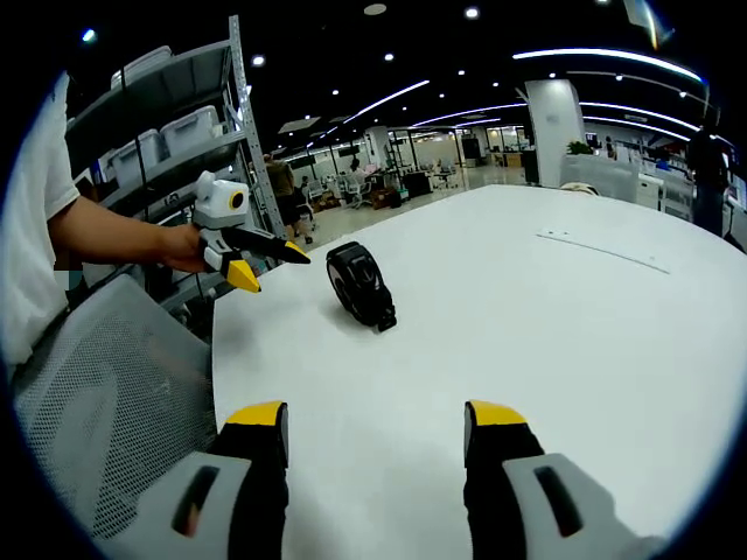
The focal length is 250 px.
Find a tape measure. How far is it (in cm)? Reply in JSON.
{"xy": [354, 271], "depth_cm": 26.6}
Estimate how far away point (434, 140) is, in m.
5.032
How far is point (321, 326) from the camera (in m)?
0.312
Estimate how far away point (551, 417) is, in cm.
12.9
